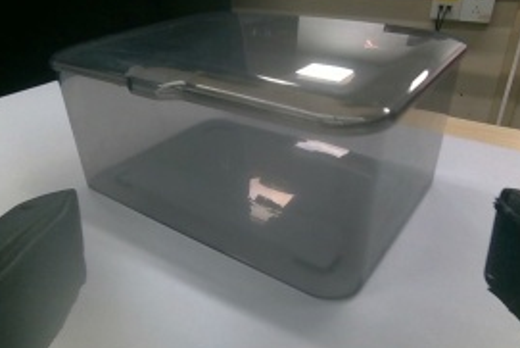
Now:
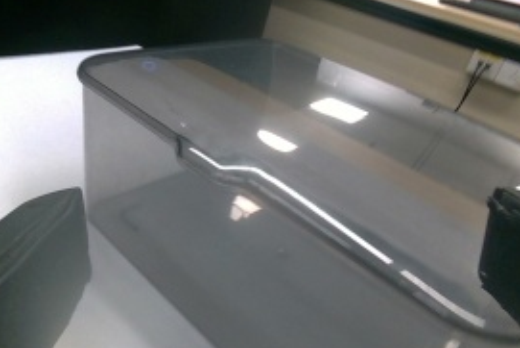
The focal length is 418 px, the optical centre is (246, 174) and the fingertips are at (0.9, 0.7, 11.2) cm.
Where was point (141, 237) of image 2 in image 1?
[134, 189]
